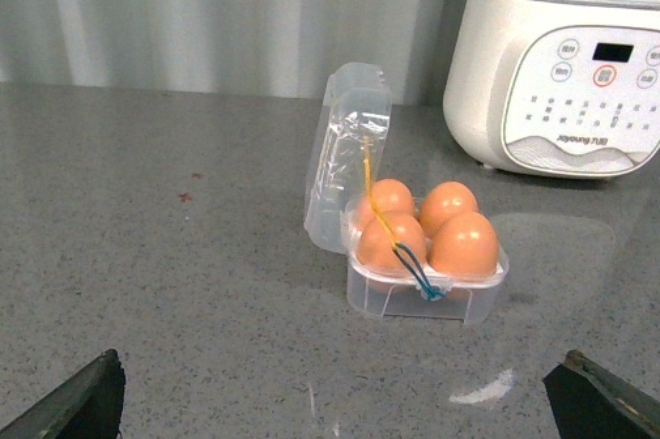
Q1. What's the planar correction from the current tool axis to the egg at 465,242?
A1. Move the gripper 0.097 metres right and 0.077 metres down.

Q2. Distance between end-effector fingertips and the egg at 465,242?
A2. Distance is 0.233 metres.

